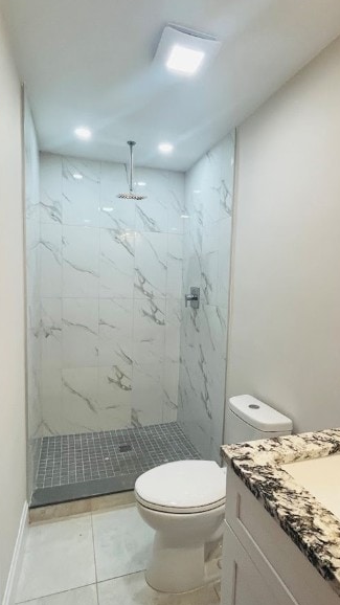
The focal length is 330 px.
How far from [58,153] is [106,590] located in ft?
9.33

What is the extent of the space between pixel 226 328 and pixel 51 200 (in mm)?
1753

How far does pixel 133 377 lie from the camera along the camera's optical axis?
303 cm

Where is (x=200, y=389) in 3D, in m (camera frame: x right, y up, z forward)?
(0.25, -0.71, 2.62)

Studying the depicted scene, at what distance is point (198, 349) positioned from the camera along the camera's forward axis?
269cm

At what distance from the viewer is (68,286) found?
2803mm

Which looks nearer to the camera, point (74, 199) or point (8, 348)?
point (8, 348)

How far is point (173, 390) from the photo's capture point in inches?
124

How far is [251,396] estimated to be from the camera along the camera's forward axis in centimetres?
182

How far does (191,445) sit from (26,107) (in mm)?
2619

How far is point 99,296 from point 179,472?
172 cm

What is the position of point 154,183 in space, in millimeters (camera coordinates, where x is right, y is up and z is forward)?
(-133, 1055, 2944)

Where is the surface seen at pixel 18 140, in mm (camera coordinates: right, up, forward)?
(-734, 784, 1643)

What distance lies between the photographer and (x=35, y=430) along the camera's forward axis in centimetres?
223

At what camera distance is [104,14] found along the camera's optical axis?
1264 mm

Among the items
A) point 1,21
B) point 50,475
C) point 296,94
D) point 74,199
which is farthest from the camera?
point 74,199

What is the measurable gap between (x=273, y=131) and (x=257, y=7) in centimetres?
60

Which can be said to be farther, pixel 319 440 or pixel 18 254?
pixel 18 254

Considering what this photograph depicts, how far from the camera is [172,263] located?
304cm

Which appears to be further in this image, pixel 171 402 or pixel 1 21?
pixel 171 402

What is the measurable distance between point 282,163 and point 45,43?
3.89ft

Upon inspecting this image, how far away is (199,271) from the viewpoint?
2687 millimetres

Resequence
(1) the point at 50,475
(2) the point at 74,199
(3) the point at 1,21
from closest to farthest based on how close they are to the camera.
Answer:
(3) the point at 1,21 → (1) the point at 50,475 → (2) the point at 74,199
